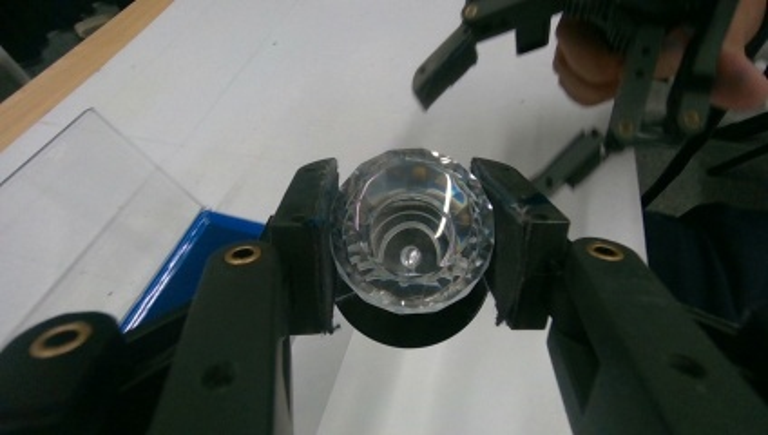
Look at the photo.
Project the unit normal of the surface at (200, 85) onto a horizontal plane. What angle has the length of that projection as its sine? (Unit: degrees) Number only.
0
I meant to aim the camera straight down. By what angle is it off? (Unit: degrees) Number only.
36
